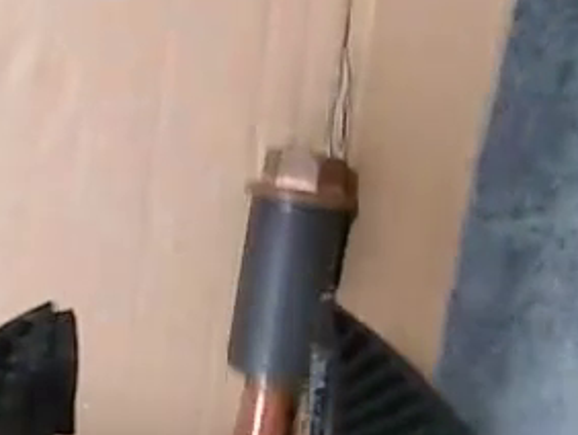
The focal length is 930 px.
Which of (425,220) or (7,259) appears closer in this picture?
(425,220)

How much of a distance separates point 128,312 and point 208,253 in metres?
0.020

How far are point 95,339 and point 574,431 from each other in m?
0.096

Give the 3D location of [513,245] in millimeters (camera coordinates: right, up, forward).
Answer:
(43, -5, 191)

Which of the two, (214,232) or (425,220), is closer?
(425,220)

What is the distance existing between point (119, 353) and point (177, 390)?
0.013 m

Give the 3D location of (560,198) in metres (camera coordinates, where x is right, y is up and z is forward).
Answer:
(0.052, 0.004, 0.192)

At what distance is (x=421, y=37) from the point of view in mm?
152

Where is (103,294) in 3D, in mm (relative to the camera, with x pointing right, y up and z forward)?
(-36, -15, 179)

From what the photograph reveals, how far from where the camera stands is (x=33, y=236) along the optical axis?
0.177m

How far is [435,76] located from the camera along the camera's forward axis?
0.477 feet

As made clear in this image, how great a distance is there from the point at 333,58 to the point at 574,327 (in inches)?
2.80

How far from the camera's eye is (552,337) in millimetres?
193

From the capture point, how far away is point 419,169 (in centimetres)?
14.6

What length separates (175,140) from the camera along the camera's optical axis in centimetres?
17.7

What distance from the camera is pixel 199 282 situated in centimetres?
18.1

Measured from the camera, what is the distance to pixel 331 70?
0.587 ft

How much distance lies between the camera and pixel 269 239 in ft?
0.545

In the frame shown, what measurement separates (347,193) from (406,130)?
19 millimetres

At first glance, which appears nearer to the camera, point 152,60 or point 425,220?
point 425,220

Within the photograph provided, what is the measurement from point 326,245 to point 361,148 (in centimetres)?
1.9
